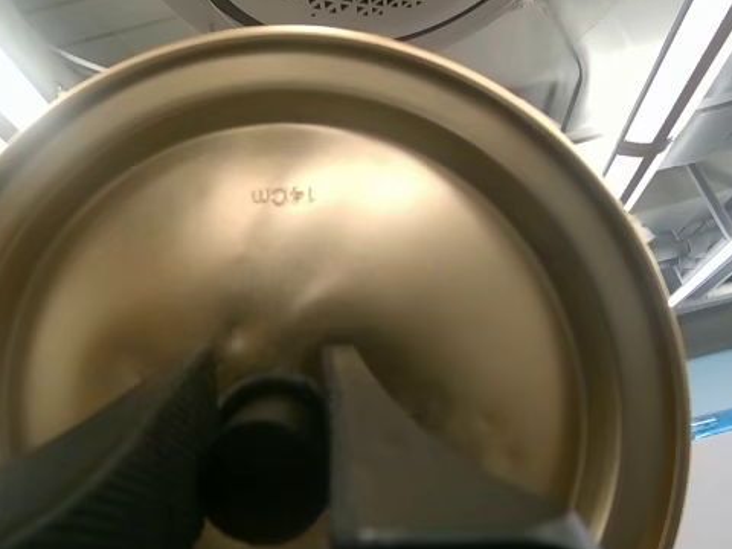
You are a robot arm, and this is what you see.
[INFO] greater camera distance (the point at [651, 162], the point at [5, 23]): The point at [651, 162].
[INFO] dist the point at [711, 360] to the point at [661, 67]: 4.25m.
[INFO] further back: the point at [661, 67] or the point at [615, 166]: The point at [615, 166].
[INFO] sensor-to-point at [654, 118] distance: 1.93m.
